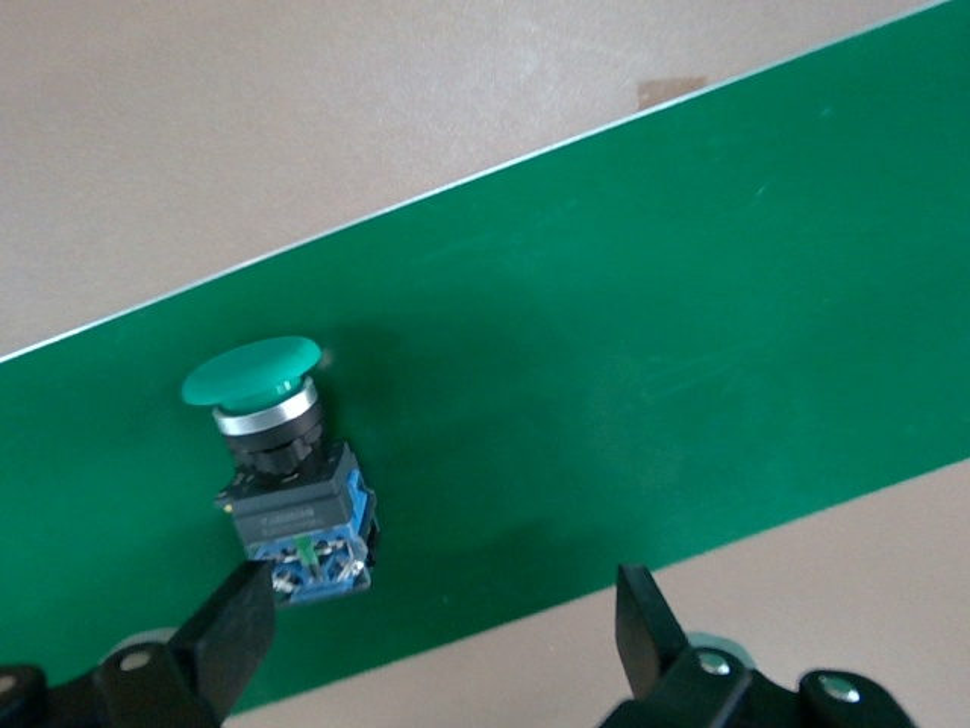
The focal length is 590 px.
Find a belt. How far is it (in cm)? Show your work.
Pixel: (682, 334)
Opposite edges: (435, 196), (582, 593)
Size in the image = sqrt((582 - 435)**2 + (593 - 196)**2) = 423 px
True size ~ 14.7 cm
Distance from the camera = focal length * true size / size in the image = 590 * 14.7 / 423 = 20.5 cm
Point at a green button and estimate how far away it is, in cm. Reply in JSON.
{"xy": [281, 455], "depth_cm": 17.1}
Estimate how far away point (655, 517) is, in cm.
20.8
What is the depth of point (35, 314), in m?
0.247
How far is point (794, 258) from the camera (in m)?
0.189
